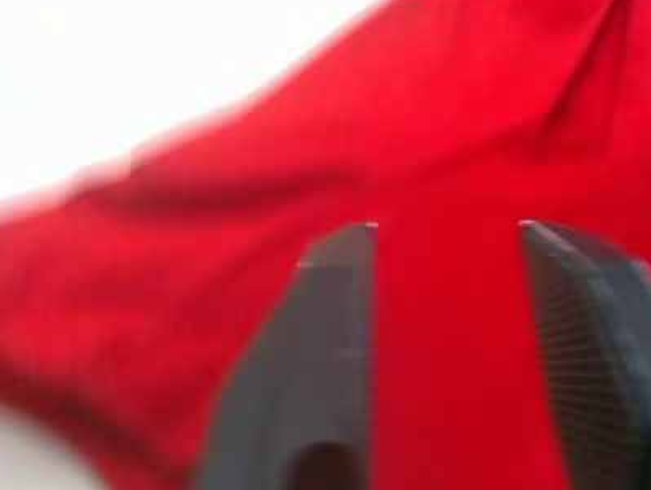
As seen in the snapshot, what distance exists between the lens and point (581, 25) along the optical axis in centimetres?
24.2

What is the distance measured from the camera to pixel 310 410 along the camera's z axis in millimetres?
62

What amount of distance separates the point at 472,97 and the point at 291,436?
0.190m

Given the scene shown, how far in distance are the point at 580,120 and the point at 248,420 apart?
0.638 feet

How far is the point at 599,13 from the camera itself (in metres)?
0.243

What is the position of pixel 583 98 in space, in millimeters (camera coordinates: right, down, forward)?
(94, -53, 226)

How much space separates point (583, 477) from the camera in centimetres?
7.3

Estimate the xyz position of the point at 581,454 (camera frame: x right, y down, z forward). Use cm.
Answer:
(2.9, 2.4, 7.3)

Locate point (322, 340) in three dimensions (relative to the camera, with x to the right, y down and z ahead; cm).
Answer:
(0.0, 1.0, 6.8)

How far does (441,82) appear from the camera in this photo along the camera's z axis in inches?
9.34

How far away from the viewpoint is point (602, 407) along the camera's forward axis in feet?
0.219

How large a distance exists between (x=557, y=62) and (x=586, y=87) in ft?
0.047

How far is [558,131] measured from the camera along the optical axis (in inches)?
8.56

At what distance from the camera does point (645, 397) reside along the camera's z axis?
0.060 m

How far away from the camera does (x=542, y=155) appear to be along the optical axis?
0.695 feet
